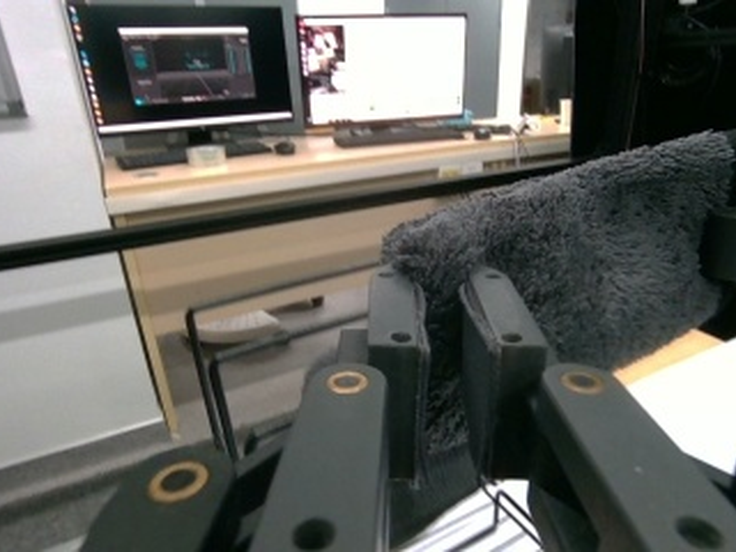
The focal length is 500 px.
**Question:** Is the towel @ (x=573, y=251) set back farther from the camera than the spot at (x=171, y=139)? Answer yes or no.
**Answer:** No.

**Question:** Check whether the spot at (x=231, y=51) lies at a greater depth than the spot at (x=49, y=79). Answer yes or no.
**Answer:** Yes.

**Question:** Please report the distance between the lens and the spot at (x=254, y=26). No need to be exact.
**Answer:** About 5 feet.

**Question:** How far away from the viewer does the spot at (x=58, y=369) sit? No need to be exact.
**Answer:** About 4 feet.

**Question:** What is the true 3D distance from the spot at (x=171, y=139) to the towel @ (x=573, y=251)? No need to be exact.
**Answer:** About 6 feet.

